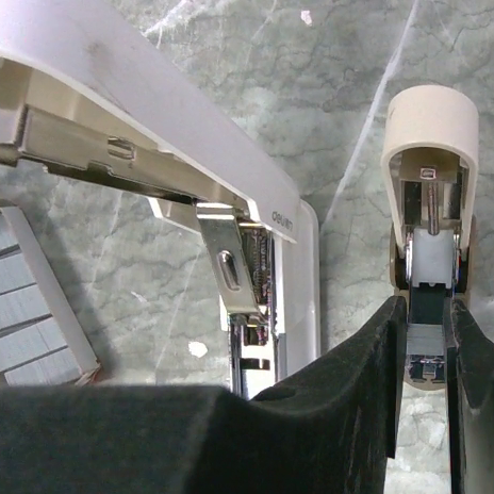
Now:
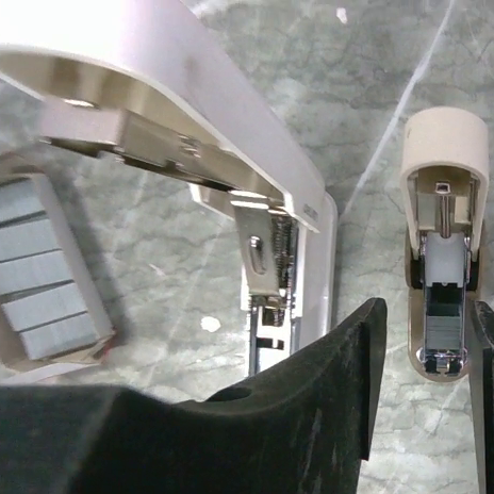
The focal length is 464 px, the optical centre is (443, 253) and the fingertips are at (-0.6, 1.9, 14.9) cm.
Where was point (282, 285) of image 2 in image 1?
[262, 301]
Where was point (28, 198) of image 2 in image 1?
[1, 233]
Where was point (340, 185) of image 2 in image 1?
[318, 193]
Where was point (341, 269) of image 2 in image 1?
[327, 281]
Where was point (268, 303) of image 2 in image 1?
[250, 322]
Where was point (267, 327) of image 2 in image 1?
[251, 347]
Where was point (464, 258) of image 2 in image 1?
[453, 256]
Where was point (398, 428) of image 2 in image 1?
[401, 445]
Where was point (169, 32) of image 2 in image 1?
[63, 12]
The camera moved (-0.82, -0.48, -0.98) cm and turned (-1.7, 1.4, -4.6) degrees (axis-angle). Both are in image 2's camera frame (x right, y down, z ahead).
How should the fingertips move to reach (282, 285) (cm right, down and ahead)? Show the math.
In image 1: (262, 301)
Lens distortion: small
With the camera's turn undone = (262, 301) rotated by (1.7, -1.4, 4.6) degrees = (246, 272)
Shift in x = 246 - 282 = -36 px
Pixels from centre = 246 - 443 = -197 px
Depth = (focal length * move right - pixels from centre * move ahead) / shift = (464 * (-0.82) - (-197) * (-0.98)) / (-36) = (-380.48 - 193.06) / (-36) = -573.54 / (-36) = 15.9 cm
Right of the camera = (x - centre x) * depth / focal length = (282 - 443) * 15.9 / 464 = -5.5 cm
Down from the camera = (y - centre y) * depth / focal length = (285 - 253) * 15.9 / 464 = 1.1 cm
From the fingertips = (right, down, depth) - fingertips = (-5.5, 1.1, 15.9) - (-0.6, 1.9, 14.9) = (-4.9, -0.8, 1.0) cm
If I closed now, would that point be between the fingertips? maybe
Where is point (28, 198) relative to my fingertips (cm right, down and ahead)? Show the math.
In image 1: (1, 233)
Lens distortion: small
With the camera's turn undone = (1, 233) rotated by (1.7, -1.4, 4.6) degrees = (-19, 182)
Shift in x = -19 - 28 = -47 px
Pixels from centre = -19 - 443 = -462 px
Depth = (focal length * move right - pixels from centre * move ahead) / shift = (464 * (-0.82) - (-462) * (-0.98)) / (-47) = (-380.48 - 452.76) / (-47) = -833.24 / (-47) = 17.7 cm
Right of the camera ~ -16.1 cm
Down from the camera ~ -2.1 cm
From the fingertips = (right, down, depth) - fingertips = (-16.1, -2.1, 17.7) - (-0.6, 1.9, 14.9) = (-15.5, -4.0, 2.8) cm
If I closed now, would that point be between the fingertips? no
